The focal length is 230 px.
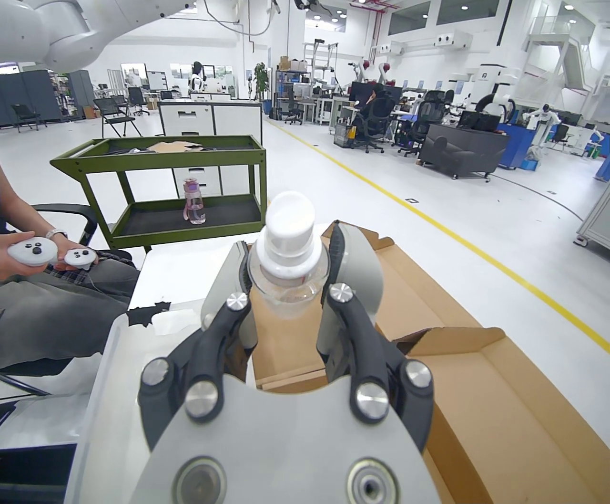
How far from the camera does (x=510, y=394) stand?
0.339 meters

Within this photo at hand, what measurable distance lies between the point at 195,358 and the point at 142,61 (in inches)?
314.79

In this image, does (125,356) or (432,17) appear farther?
(432,17)

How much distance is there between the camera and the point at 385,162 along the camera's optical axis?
3.643 m

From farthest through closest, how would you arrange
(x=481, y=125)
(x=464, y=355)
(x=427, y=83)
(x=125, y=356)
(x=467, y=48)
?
(x=427, y=83), (x=467, y=48), (x=481, y=125), (x=464, y=355), (x=125, y=356)

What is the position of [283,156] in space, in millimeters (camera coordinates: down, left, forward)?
(-1347, 240, 3591)

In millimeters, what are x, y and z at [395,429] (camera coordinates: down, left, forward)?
(45, -24, 52)

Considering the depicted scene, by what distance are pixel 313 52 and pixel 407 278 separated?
6.947 meters

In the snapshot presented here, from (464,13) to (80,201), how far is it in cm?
790.4

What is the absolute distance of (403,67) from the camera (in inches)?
230.69

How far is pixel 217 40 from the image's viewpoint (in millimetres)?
5597

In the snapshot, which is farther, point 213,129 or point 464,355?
point 213,129

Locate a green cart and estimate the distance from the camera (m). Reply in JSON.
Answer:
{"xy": [158, 191], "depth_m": 2.360}

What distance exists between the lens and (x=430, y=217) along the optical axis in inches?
83.56

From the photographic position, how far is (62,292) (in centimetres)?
53.8

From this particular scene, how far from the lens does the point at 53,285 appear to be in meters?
0.562

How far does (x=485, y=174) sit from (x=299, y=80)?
15.282 feet

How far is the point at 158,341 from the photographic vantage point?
0.394 metres

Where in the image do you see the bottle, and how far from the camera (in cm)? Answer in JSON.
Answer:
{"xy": [290, 267], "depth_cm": 9.5}
